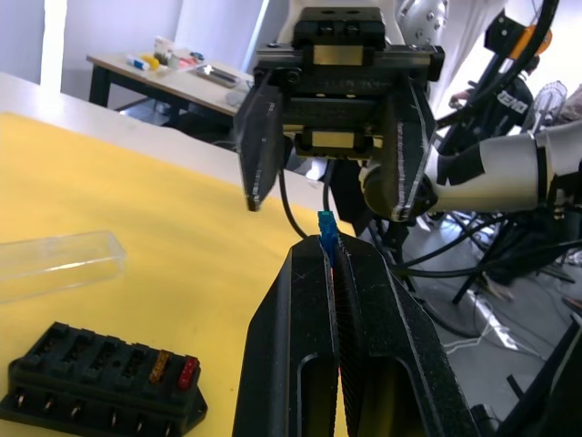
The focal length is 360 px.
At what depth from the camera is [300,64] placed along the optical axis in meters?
0.146

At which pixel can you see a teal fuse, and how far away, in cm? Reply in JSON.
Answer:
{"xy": [326, 229], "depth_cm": 9.3}

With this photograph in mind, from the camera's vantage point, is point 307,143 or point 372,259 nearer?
point 372,259

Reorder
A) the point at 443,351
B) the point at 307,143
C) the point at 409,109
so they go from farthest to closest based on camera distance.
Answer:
the point at 307,143
the point at 409,109
the point at 443,351

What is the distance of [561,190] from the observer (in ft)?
0.916

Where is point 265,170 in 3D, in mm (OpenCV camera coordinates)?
(-9, -16, 125)

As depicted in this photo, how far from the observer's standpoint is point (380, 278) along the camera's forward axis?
0.071 meters

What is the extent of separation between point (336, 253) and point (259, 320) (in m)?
0.026

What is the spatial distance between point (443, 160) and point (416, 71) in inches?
8.78

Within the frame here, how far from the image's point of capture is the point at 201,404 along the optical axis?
221 millimetres

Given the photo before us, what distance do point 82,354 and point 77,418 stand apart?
32 mm

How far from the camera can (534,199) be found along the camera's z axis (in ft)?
0.973

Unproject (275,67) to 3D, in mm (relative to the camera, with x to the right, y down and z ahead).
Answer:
(-7, -61, 146)

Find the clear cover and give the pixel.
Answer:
(57, 264)

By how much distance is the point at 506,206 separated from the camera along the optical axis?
313mm

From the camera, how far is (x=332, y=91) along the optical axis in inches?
5.79

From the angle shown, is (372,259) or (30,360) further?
(30,360)

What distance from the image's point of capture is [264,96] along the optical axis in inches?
5.43
